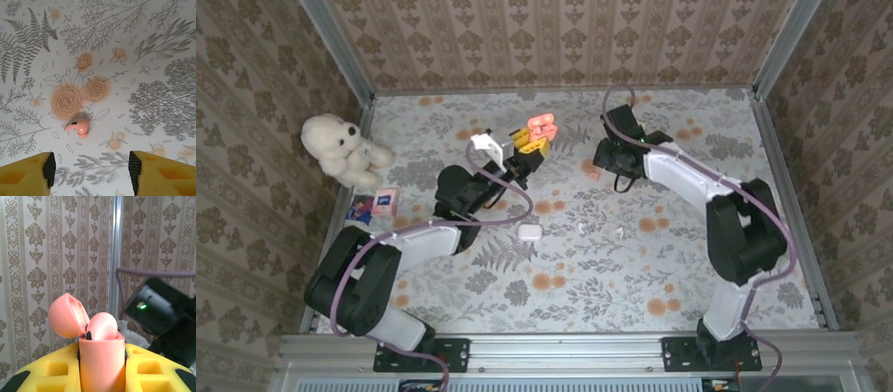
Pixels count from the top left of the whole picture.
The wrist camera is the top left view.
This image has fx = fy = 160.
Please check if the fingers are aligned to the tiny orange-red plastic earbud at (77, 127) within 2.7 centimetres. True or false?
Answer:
False
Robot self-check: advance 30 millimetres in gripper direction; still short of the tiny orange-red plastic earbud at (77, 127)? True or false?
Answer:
True
